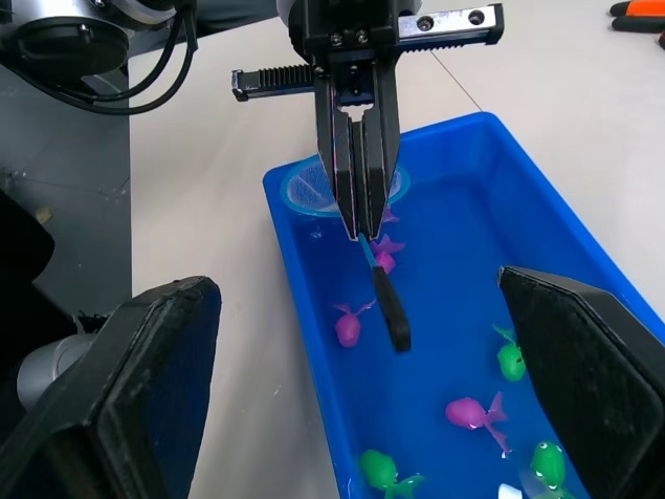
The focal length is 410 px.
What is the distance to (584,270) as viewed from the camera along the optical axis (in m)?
0.252

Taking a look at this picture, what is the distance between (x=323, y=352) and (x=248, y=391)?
4.17 inches

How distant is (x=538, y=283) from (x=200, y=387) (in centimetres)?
7.1

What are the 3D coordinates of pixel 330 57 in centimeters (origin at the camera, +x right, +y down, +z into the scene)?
(-0.1, -8.0, 16.9)

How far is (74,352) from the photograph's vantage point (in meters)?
0.361

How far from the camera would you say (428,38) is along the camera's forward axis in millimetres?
167

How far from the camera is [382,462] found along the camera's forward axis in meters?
0.236

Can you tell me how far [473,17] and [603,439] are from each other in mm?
162

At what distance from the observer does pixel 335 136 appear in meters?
0.170

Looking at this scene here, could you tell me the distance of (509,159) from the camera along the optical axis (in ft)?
1.024

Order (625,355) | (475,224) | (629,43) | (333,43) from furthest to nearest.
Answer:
1. (629,43)
2. (475,224)
3. (333,43)
4. (625,355)

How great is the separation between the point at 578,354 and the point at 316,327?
0.575 ft

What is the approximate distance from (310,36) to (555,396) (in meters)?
0.150

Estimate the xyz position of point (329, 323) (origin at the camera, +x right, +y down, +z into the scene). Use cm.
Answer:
(-0.2, 5.4, 30.3)

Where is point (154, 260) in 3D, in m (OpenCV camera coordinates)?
(-0.172, 0.011, 0.395)

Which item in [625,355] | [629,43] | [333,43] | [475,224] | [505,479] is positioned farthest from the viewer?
[629,43]

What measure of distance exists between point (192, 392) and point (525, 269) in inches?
3.03

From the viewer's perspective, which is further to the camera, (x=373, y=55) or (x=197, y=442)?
(x=373, y=55)

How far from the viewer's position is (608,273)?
9.28 inches

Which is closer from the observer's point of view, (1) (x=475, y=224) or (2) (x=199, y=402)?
(2) (x=199, y=402)

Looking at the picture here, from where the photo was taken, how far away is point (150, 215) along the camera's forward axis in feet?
1.407

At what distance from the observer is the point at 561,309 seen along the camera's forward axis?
0.241 ft

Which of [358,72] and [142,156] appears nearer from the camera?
[358,72]
